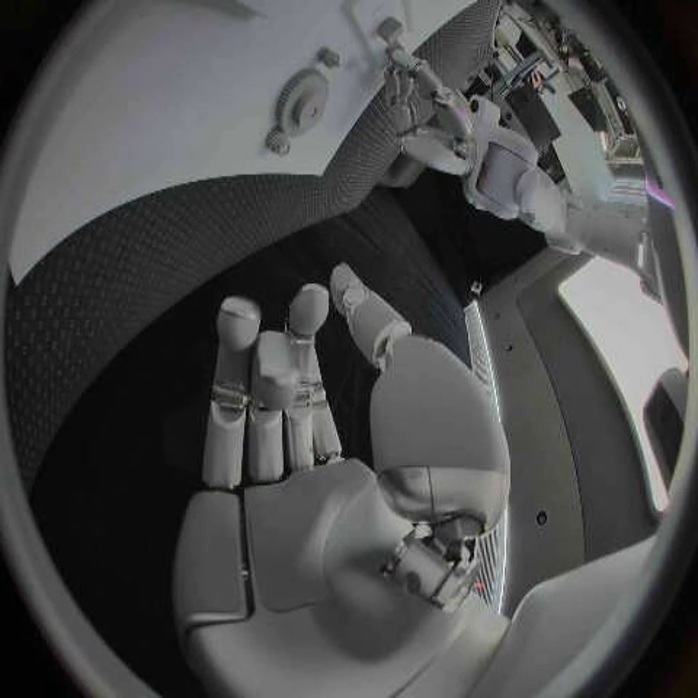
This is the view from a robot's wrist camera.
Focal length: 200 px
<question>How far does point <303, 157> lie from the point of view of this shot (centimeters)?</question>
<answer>21.6cm.</answer>
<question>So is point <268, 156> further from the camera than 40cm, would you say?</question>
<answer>No.</answer>
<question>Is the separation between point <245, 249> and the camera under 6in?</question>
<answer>No.</answer>
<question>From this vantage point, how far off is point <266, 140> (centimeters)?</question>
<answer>14.4cm.</answer>
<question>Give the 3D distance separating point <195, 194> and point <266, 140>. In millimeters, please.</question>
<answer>81mm.</answer>
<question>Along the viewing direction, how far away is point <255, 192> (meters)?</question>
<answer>0.201m.</answer>
